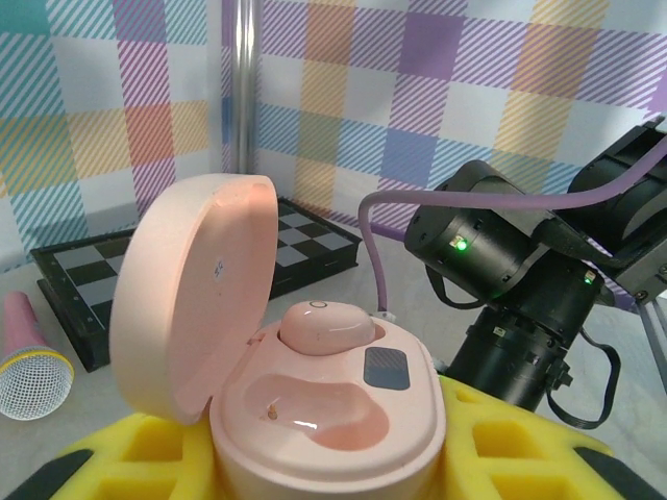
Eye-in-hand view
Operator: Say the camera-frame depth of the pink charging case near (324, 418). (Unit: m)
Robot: about 0.065 m
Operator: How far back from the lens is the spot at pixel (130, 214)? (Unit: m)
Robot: about 0.654 m
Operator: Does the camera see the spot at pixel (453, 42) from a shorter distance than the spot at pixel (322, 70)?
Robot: yes
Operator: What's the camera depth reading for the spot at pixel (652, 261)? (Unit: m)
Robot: about 0.208 m
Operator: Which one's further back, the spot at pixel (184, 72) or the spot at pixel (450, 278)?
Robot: the spot at pixel (184, 72)
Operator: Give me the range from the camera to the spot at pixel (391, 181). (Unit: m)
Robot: about 0.740 m
